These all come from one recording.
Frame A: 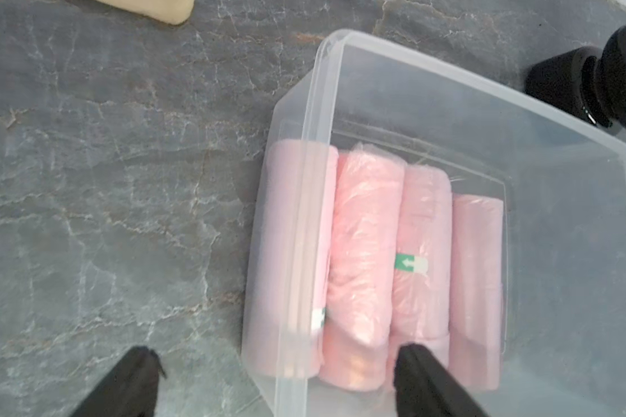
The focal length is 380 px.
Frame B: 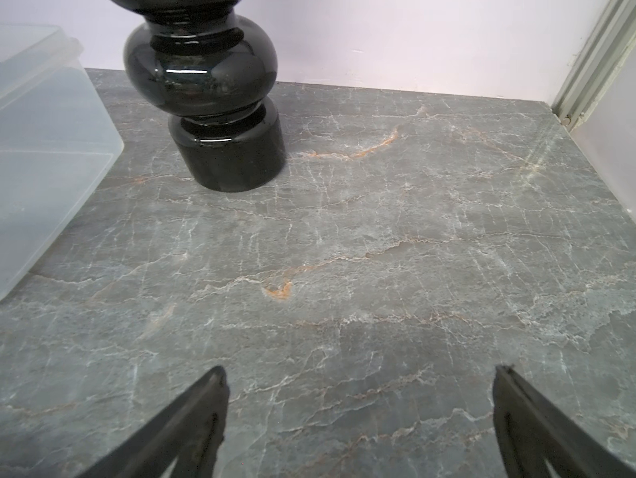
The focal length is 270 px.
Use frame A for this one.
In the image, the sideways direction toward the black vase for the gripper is right.
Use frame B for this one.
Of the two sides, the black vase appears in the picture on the left.
